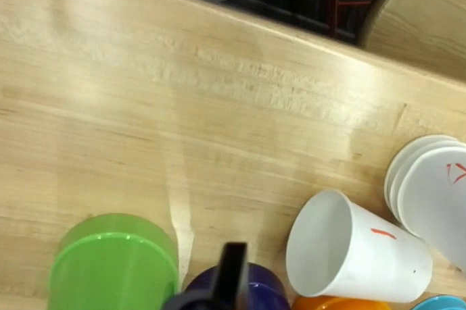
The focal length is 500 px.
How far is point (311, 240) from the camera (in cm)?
36.7
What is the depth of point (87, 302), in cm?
28.1
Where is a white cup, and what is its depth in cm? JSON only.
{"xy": [357, 259], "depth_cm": 33.7}
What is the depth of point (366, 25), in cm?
65.2
